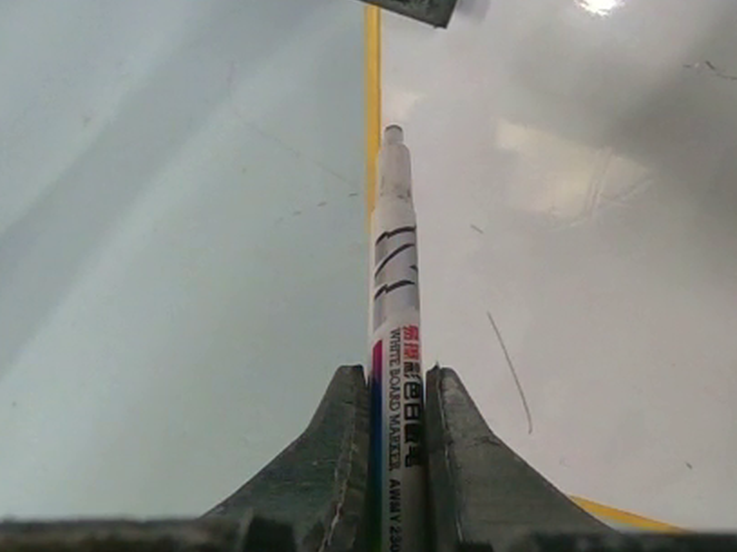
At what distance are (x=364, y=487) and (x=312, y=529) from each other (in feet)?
0.047

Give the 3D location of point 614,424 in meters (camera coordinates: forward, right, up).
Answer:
(0.275, 0.089, -0.053)

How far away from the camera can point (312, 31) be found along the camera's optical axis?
1.637 feet

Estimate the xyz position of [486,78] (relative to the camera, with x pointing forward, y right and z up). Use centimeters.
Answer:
(24.7, 3.8, 6.2)

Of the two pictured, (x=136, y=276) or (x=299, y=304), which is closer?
(x=299, y=304)

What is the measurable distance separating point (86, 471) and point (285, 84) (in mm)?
254

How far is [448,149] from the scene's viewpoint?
0.872 ft

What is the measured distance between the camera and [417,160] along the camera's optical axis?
27.5cm

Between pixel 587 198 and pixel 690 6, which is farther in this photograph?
pixel 587 198

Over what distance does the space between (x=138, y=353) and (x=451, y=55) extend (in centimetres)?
27.4

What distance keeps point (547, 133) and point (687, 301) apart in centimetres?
6.9

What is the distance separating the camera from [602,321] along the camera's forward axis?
0.855 feet

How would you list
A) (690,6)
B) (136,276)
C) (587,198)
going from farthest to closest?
(136,276), (587,198), (690,6)

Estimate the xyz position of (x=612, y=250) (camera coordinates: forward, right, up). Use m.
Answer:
(0.248, 0.079, 0.008)

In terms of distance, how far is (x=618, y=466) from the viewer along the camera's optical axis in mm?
282

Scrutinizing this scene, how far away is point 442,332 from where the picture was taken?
304 millimetres

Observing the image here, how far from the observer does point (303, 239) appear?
43.8 centimetres

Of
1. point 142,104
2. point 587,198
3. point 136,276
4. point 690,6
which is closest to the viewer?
point 690,6

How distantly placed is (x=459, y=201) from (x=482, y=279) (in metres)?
0.030

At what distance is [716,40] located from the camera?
205mm

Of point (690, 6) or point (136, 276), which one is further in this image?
point (136, 276)

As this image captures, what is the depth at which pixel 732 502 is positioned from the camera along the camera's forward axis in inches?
10.21

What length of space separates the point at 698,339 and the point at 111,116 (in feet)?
1.362
